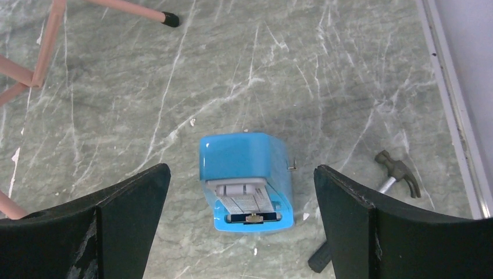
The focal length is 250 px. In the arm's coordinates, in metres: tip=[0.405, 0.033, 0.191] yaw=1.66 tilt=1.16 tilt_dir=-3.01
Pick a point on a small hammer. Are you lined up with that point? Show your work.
Small hammer: at (399, 172)
Going straight down, the gripper lands at: (242, 171)
Gap right in the image ≈ 0.169 m
Gap up in the image ≈ 0.023 m
Image right, in the arm's axes = (cos(yaw), sin(yaw)) = (cos(1.66), sin(1.66)) = (-0.089, 0.996)
Image up, in the arm's axes = (-sin(yaw), cos(yaw)) = (-0.996, -0.089)
Move = gap right · image right + gap up · image up = 0.169 · (-0.089, 0.996) + 0.023 · (-0.996, -0.089) = (-0.038, 0.166) m
Goal = tip + move = (0.405, 0.033) + (-0.038, 0.166) = (0.367, 0.199) m
Distance to move = √((-0.038)² + 0.166²) = 0.170 m
Lined up (within 0.02 m)? 0.170 ≥ 0.02, so no
